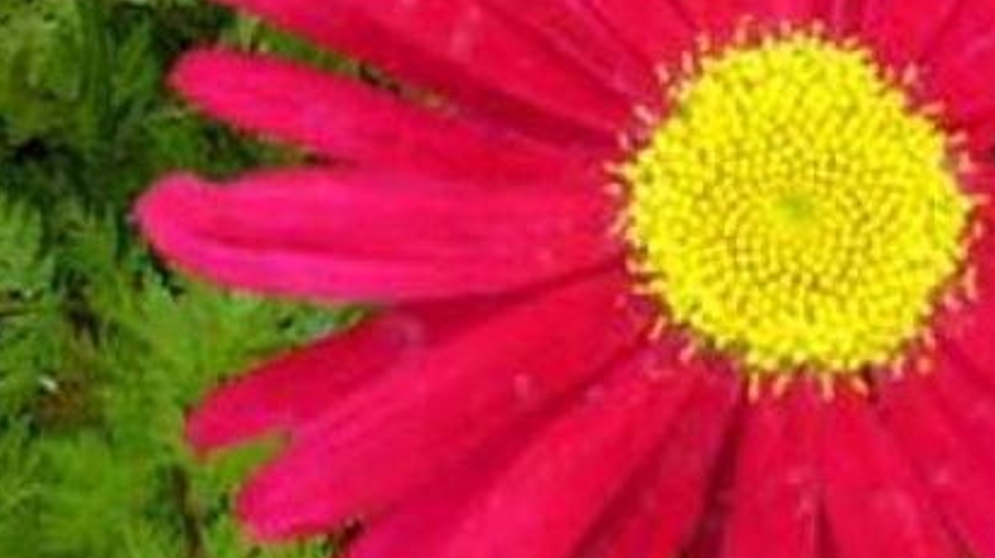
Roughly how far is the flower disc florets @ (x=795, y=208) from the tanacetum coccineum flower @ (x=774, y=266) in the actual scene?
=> About 0.4 centimetres.
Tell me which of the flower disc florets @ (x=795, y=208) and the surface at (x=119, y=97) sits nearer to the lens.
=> the flower disc florets @ (x=795, y=208)
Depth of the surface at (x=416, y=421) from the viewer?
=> About 25.2 centimetres from the camera.
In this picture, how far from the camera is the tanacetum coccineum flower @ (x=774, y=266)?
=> Estimated at 26.8 centimetres.
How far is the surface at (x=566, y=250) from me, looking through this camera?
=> Close to 26.6 centimetres.
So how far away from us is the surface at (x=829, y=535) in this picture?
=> The camera is 26.0 centimetres from the surface at (x=829, y=535).
